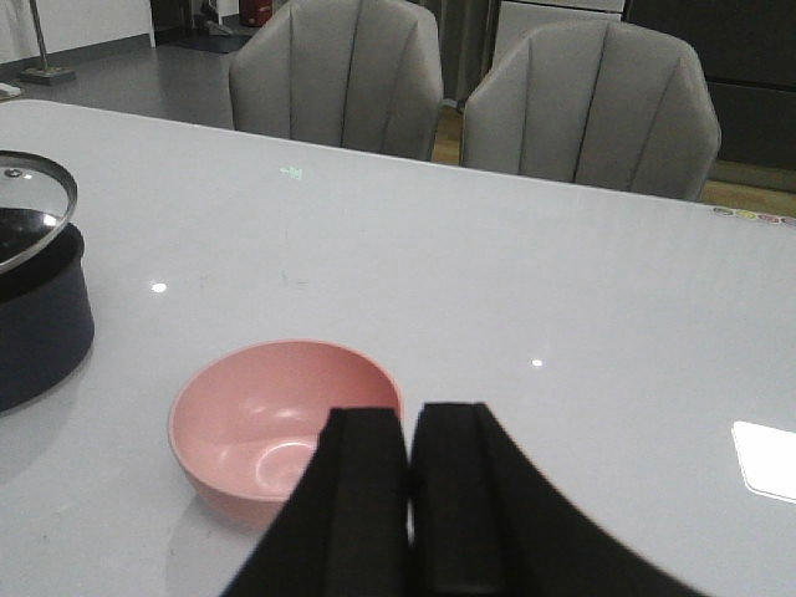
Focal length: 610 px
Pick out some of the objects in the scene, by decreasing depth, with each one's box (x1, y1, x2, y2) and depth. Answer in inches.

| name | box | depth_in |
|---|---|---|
| gray chair | [229, 0, 443, 159] | 55.7 |
| gray chair | [461, 21, 720, 200] | 49.5 |
| black pot | [0, 224, 95, 412] | 16.8 |
| pink bowl | [169, 341, 402, 527] | 15.9 |

